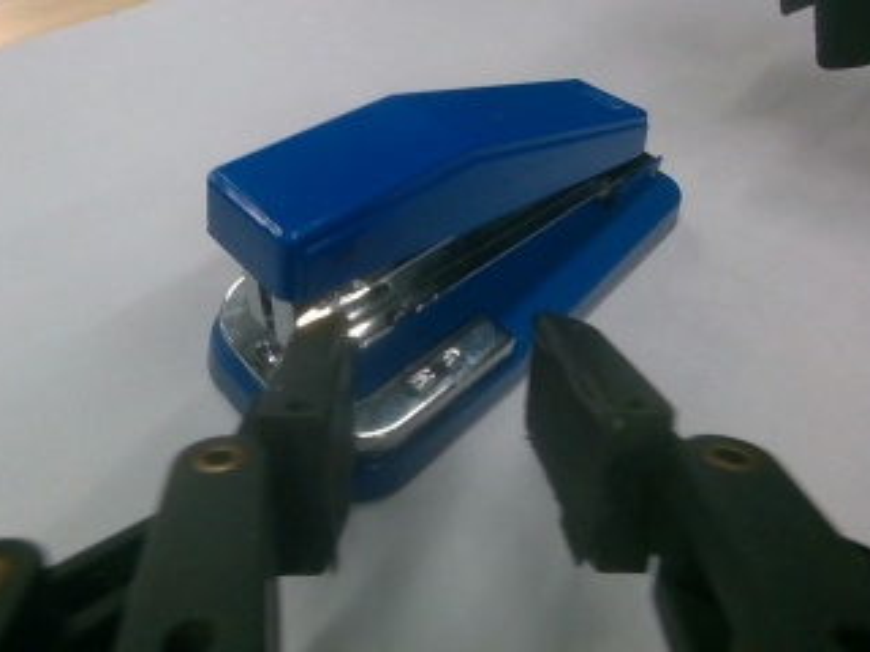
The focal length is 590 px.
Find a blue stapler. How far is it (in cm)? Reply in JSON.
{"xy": [458, 210], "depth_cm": 10.4}
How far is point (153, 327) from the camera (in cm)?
14.5
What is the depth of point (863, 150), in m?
0.200
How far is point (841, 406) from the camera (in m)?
0.136
